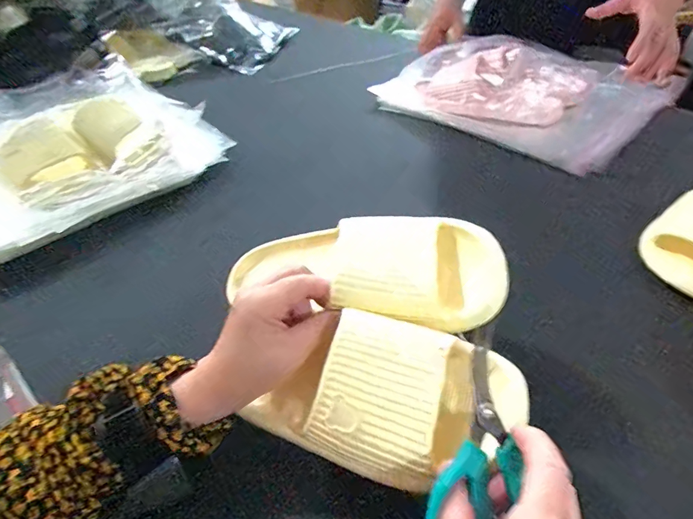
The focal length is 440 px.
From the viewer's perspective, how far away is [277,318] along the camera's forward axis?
0.312 meters

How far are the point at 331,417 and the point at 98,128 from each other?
577 millimetres

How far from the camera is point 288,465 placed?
345 millimetres

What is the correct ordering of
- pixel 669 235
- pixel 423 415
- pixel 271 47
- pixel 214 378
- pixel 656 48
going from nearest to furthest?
pixel 423 415, pixel 214 378, pixel 669 235, pixel 656 48, pixel 271 47

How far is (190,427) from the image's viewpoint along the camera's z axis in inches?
12.12

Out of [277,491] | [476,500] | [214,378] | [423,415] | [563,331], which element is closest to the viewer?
[476,500]

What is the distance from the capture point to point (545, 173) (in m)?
0.619

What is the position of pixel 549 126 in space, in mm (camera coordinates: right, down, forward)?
(312, -205, 672)

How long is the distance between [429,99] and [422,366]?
0.588m

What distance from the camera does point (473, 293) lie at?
33.1 cm

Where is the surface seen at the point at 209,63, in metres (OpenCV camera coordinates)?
(-0.314, -0.450, 1.001)

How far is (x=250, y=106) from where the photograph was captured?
36.10 inches

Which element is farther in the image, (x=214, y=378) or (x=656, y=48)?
(x=656, y=48)

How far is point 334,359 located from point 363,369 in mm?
20

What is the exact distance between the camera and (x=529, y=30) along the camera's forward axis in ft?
3.077

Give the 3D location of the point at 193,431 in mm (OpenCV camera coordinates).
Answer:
(-109, 123, 311)

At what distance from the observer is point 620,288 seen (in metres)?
0.511

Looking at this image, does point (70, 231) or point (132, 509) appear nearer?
point (132, 509)

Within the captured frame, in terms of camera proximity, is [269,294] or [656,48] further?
[656,48]

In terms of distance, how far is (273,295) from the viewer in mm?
308

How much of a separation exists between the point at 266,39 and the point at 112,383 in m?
0.918

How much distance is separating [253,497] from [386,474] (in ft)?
0.389

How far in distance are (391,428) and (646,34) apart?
64.0 centimetres
